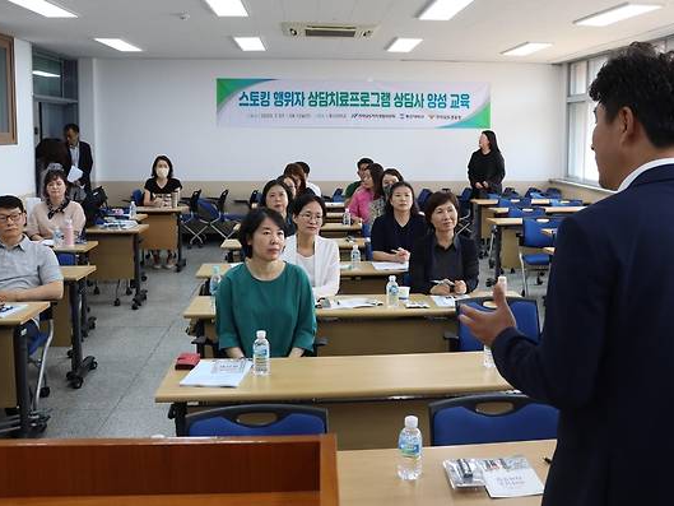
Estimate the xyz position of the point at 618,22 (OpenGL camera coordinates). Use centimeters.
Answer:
(331, 272, -894)

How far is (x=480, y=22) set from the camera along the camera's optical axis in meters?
9.16

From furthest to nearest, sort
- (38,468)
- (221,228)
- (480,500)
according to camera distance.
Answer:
(221,228) > (480,500) > (38,468)

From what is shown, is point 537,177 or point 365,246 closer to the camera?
point 365,246

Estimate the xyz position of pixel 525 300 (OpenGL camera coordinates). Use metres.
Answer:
(1.06, -0.26, -4.28)

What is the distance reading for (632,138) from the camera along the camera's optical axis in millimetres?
1426

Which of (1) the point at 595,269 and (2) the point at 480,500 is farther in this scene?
(2) the point at 480,500

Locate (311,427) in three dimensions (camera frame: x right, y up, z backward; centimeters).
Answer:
(-8, -58, -254)

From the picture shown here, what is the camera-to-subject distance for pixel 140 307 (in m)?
8.23

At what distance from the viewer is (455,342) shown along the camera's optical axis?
14.0ft

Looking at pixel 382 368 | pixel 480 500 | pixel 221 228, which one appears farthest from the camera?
pixel 221 228

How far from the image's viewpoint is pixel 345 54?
12.8 m

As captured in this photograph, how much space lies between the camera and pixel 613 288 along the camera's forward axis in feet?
4.43

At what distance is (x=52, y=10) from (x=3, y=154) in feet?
7.38

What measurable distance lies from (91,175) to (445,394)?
1139 centimetres

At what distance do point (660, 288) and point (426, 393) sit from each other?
1.91 metres

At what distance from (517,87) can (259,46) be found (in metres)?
4.99

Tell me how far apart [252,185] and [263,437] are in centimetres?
1260

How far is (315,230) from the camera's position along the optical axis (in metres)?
5.31

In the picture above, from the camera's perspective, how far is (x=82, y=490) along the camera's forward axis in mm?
1322

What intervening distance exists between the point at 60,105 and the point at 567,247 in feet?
43.4

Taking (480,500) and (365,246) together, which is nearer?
(480,500)

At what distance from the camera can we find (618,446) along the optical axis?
54.7 inches
